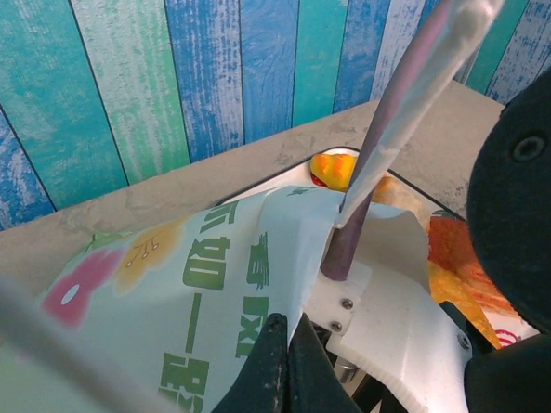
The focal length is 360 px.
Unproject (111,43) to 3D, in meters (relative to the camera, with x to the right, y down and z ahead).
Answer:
(-0.181, -0.180, 0.400)

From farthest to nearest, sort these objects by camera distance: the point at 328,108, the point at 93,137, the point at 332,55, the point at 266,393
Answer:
the point at 328,108 → the point at 332,55 → the point at 93,137 → the point at 266,393

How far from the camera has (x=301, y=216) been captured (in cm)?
12.2

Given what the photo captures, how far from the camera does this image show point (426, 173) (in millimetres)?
545

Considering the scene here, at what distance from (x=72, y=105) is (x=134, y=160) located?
105 mm

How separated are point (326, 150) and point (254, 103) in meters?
0.134

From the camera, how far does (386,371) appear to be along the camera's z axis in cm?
10.8

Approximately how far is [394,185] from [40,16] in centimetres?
39.7

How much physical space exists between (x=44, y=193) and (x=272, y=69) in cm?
35.2

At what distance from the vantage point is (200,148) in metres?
0.551

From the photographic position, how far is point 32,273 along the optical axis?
0.393 meters

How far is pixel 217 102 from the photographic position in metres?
0.521

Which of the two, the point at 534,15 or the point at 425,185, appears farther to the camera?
the point at 534,15

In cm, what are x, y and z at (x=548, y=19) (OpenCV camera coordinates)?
(50.7, -34.7, 65.3)

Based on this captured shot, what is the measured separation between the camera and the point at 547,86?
0.220ft

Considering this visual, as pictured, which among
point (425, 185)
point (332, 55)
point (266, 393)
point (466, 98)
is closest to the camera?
point (266, 393)

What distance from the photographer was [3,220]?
445 mm

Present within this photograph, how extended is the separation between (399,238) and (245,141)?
47.1 centimetres

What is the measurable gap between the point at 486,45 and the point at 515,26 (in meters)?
0.063

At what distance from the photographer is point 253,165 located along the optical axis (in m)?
0.538

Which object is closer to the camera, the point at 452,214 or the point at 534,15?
the point at 452,214

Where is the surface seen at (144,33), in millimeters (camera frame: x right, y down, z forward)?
(-149, -197, 413)

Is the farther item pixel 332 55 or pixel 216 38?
pixel 332 55
